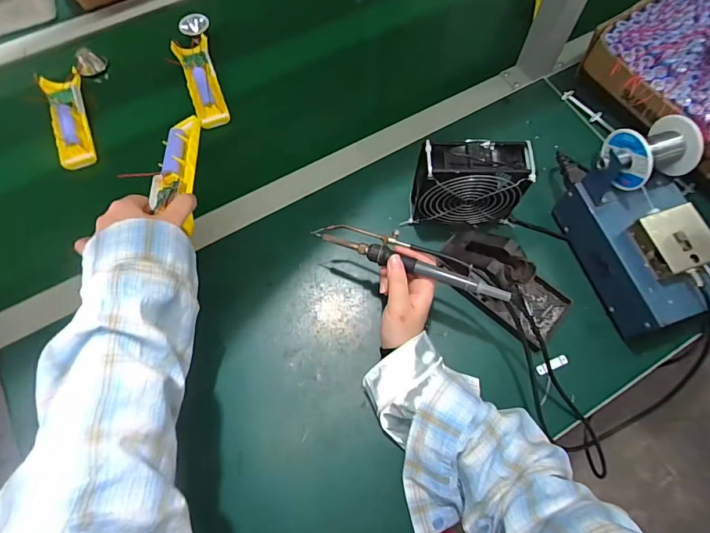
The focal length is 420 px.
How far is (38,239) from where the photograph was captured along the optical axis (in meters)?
0.59

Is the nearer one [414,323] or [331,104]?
[414,323]

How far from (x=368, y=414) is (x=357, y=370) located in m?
0.05

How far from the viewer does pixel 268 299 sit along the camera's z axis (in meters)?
0.51

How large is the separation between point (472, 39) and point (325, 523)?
27.46 inches

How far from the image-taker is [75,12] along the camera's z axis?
696 millimetres

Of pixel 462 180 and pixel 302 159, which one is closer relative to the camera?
pixel 462 180

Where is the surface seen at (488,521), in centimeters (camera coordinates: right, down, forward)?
(12.3, 23.4, 39.0)

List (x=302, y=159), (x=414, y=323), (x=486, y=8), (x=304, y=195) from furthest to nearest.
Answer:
(x=486, y=8) → (x=302, y=159) → (x=304, y=195) → (x=414, y=323)

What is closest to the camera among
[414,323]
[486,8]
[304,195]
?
[414,323]

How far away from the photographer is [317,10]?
0.69 meters

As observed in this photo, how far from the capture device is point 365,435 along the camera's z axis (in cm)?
45.8

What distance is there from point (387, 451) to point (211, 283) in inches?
10.97

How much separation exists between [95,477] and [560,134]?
633 millimetres

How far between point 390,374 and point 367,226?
199mm

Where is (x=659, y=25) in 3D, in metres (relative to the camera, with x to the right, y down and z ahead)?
(0.423, -0.335, 0.562)

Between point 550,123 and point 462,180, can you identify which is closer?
point 462,180

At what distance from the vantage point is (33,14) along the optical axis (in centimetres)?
67.6

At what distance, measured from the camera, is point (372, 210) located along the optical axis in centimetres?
55.4

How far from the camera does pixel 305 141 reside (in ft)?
2.03

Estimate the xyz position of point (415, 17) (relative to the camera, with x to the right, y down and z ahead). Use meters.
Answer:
(0.101, -0.417, 0.688)

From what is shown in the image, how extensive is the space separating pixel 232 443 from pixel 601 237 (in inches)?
18.55

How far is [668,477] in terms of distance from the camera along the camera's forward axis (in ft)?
4.10
